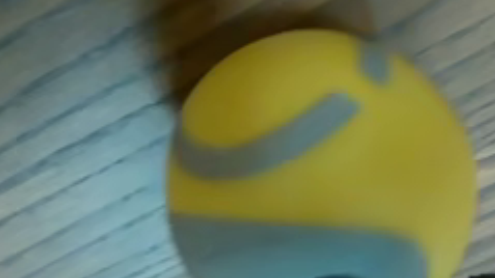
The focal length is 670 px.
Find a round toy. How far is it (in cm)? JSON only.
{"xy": [324, 175], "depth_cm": 10.4}
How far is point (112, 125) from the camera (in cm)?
15.3
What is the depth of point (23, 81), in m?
0.144
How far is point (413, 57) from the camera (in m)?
0.156
